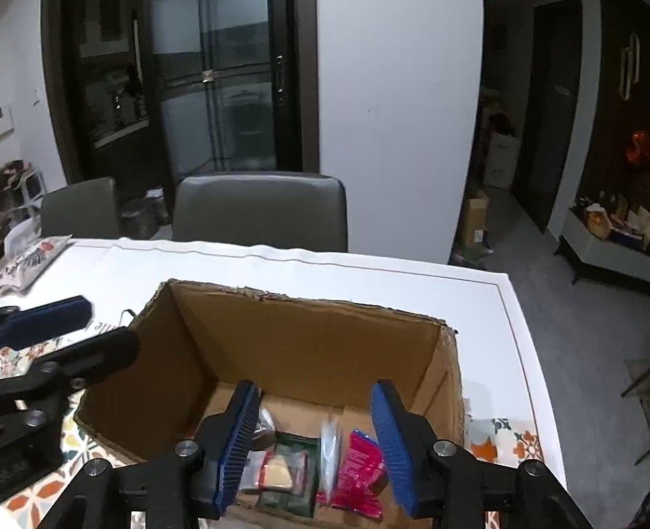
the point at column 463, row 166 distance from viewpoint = 113.4 cm.
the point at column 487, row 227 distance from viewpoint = 221.1 cm.
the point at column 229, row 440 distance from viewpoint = 7.3 cm.
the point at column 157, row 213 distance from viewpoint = 211.7 cm.
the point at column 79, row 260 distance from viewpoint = 56.9 cm.
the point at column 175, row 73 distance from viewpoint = 116.1 cm.
